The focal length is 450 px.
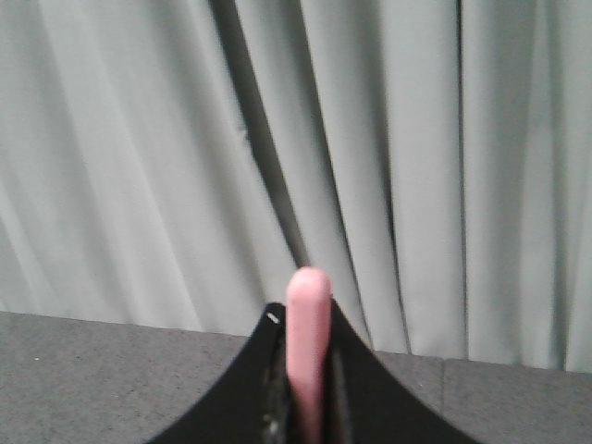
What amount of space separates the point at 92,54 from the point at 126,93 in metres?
0.068

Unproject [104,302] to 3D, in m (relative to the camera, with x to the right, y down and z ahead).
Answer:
(-0.308, 0.150, 0.752)

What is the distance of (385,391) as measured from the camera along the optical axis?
73 mm

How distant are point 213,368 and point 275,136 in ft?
1.077

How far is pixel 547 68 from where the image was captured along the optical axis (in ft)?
1.414

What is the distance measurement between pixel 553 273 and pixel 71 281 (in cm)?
69.7

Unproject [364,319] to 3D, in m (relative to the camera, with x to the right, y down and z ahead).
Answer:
(0.097, 0.145, 0.613)

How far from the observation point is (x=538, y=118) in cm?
45.3

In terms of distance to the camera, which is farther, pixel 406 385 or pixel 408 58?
pixel 406 385

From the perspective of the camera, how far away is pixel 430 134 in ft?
1.566

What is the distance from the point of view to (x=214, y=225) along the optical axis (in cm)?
61.5

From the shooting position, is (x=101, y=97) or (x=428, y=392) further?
(x=101, y=97)

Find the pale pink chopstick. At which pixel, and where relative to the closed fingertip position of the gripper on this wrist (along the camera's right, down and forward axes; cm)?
[308, 342], offset (0.0, -0.7, -3.1)

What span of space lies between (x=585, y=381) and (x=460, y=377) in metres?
0.137

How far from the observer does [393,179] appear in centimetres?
52.7

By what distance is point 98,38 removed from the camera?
1.771 ft

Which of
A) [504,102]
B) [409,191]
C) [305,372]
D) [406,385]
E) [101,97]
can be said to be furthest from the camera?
[101,97]

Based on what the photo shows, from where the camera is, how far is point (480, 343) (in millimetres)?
571
